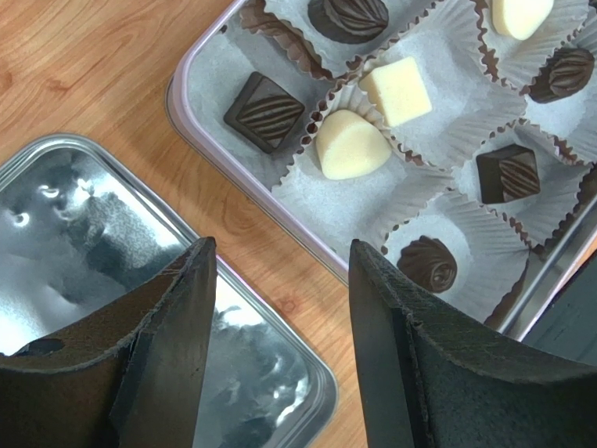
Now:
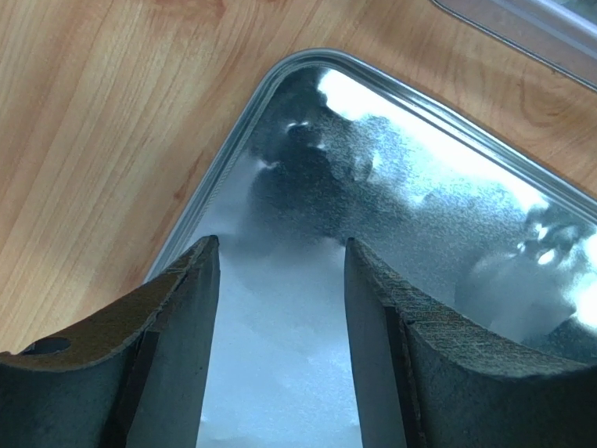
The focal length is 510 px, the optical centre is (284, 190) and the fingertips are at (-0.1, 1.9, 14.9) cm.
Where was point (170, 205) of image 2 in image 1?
out of view
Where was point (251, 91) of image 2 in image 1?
[15, 152]
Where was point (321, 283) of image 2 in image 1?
[35, 325]
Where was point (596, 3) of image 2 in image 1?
[275, 159]
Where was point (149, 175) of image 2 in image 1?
out of view
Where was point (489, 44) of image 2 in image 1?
[207, 167]
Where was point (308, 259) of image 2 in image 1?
[28, 303]
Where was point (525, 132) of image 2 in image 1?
[222, 236]
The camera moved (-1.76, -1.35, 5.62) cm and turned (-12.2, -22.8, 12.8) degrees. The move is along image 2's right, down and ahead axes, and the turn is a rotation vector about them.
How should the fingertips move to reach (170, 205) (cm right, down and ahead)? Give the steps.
Same point in image 1: out of view, so can't triangulate
Depth by eye ≈ 18.5 cm
Right of the camera = (x − centre x) × depth / focal length = (170 − 284) × 18.5 / 510 = -4.1 cm
Down from the camera = (y − centre y) × depth / focal length = (205 − 190) × 18.5 / 510 = 0.5 cm
Offset = (right, down, depth) − fingertips = (-4.1, 0.5, 18.5) − (-0.1, 1.9, 14.9) = (-4.0, -1.4, 3.6) cm
Would closing now pinch that exact spot? no
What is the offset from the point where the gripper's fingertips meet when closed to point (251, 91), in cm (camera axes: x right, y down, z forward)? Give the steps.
Same point in image 1: (15, 152)
Lens distortion: small, but the shift is too small to rely on once the turn is undone
Depth by eye ≈ 17.2 cm
Right of the camera = (x − centre x) × depth / focal length = (251 − 284) × 17.2 / 510 = -1.1 cm
Down from the camera = (y − centre y) × depth / focal length = (91 − 190) × 17.2 / 510 = -3.3 cm
Offset = (right, down, depth) − fingertips = (-1.1, -3.3, 17.2) − (-0.1, 1.9, 14.9) = (-1.0, -5.2, 2.3) cm
Would closing now pinch that exact spot? no
